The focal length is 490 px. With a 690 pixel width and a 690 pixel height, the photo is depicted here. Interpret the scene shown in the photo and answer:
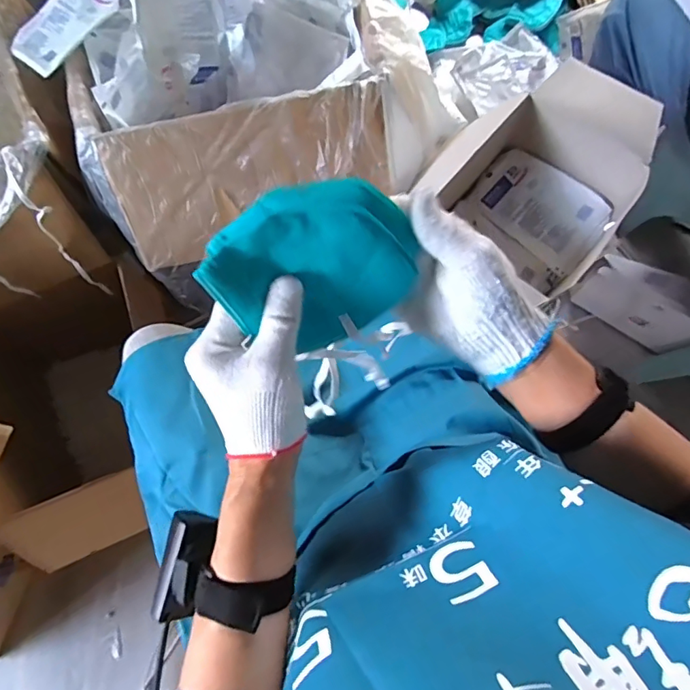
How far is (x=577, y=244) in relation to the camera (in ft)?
2.464

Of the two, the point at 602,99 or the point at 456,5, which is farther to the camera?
the point at 456,5

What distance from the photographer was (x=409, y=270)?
33.6 cm

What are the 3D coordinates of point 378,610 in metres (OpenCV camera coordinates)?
(0.020, 0.156, 0.286)

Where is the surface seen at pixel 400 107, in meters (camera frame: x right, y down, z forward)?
(0.081, -0.348, 0.714)

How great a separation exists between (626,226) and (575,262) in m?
0.639

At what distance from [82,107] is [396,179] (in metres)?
0.461

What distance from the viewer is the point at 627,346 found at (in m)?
1.171

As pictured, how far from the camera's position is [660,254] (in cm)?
127.3

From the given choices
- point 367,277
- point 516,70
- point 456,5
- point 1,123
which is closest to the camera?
point 367,277

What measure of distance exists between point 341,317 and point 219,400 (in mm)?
100

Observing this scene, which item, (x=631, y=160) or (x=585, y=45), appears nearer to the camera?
(x=631, y=160)

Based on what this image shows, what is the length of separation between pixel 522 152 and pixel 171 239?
566 mm

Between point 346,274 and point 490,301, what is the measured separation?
0.323ft

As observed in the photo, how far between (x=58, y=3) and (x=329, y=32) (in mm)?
405

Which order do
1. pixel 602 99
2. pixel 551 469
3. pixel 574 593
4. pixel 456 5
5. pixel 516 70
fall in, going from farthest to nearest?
pixel 456 5 → pixel 516 70 → pixel 602 99 → pixel 551 469 → pixel 574 593

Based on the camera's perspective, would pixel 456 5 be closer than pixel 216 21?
No

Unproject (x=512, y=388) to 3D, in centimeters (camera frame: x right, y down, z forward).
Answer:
(12.9, 3.3, 37.3)

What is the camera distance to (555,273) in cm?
75.6

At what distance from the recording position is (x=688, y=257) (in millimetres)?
1266

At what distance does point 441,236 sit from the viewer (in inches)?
12.42

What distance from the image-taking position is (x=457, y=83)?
1.199 meters

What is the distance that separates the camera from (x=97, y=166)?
26.12 inches
